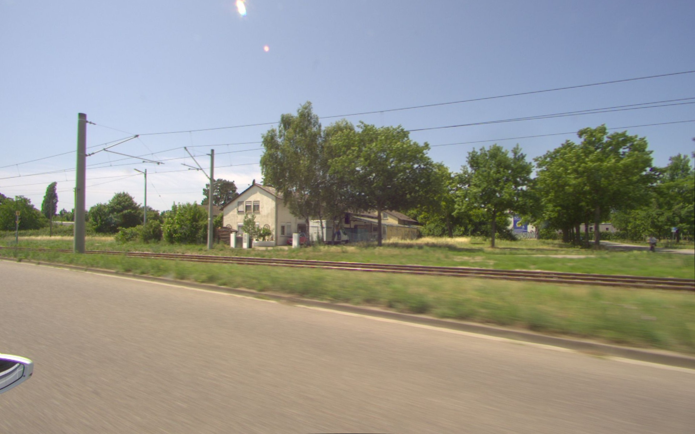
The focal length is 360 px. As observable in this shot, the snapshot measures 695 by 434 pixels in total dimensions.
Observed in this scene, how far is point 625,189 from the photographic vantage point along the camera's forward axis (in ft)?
99.2

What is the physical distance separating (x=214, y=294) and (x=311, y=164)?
923 inches

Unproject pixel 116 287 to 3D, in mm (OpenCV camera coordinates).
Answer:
(-5594, 1491, 8592)

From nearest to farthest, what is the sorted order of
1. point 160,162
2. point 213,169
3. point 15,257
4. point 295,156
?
point 15,257
point 160,162
point 213,169
point 295,156

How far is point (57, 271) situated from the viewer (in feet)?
37.5

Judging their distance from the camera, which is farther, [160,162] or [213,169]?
[213,169]

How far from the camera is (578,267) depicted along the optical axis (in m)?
16.3

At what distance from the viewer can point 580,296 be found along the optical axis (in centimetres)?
659

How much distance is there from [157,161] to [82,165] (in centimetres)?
440

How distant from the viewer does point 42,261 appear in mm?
13926

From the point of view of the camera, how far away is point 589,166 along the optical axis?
105ft

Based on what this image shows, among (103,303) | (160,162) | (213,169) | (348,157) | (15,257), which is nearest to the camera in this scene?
(103,303)

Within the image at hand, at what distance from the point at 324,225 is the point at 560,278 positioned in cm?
2657

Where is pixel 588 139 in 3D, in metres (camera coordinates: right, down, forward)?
(23.62, -7.93, 34.83)

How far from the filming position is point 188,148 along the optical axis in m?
24.1

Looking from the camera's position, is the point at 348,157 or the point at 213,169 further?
the point at 348,157

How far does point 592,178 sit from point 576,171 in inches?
144

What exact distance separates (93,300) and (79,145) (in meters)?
15.1

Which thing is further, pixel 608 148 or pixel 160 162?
pixel 608 148

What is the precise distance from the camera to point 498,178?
1353 inches

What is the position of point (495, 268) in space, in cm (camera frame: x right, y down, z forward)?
(711, 208, 1718)

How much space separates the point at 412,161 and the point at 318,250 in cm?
1372

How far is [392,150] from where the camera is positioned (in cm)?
2798
